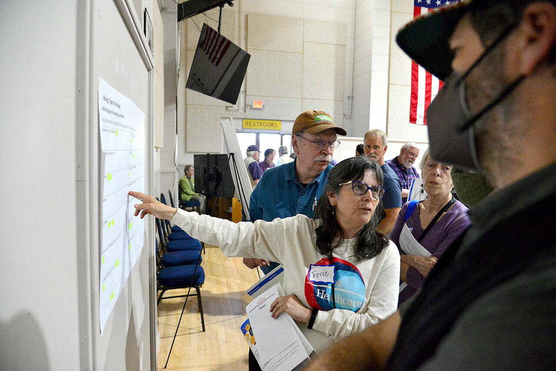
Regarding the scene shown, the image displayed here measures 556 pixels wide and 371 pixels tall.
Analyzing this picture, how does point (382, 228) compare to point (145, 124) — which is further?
point (382, 228)

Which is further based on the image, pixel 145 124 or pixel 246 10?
pixel 246 10

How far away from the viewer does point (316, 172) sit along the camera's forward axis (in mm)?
2014

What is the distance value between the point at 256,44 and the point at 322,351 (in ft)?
29.1

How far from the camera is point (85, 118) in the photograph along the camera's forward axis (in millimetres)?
682

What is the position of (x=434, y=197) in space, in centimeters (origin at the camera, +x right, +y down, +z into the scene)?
(85, 7, 185)

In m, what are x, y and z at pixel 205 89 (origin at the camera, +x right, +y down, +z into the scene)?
(-1.27, -1.68, 6.00)

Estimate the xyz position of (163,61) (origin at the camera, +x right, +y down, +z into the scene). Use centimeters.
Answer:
(-216, -234, 648)

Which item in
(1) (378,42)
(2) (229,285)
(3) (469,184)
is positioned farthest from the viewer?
(1) (378,42)

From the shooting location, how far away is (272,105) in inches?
349

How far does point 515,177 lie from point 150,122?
1.79m

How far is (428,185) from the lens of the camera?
1858 millimetres

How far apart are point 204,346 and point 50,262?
259cm

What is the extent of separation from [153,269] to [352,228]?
1297 millimetres

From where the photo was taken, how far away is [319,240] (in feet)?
4.76

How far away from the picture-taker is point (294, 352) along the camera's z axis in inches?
51.9

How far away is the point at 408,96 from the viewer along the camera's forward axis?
8.46 m

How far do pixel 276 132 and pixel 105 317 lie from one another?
8327 millimetres

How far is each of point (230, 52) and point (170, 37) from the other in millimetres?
1354

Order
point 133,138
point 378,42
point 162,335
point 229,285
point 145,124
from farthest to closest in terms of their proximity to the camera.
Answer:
point 378,42
point 229,285
point 162,335
point 145,124
point 133,138

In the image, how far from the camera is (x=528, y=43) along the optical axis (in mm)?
452

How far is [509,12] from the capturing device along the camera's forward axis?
18.3 inches

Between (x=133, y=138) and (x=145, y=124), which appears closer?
(x=133, y=138)
